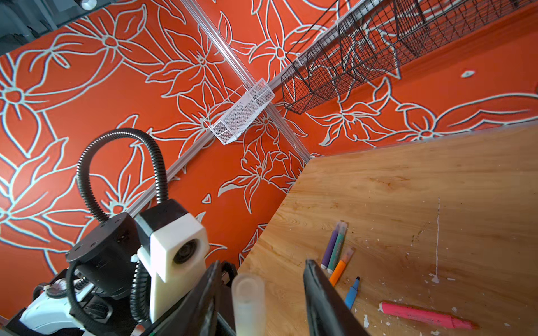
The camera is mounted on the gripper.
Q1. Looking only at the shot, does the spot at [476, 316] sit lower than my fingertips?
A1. yes

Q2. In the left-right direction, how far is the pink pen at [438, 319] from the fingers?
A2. 0.268m to the right

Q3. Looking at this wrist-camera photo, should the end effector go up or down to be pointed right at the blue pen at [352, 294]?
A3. down

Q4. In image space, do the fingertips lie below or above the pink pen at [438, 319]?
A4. above

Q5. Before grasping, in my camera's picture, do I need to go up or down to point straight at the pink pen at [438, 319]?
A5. down

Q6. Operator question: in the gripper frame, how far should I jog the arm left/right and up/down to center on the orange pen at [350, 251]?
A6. 0.218m to the right, 0.300m down

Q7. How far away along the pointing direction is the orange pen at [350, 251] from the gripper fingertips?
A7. roughly 0.254m

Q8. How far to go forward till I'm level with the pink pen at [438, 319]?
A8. roughly 0.090m

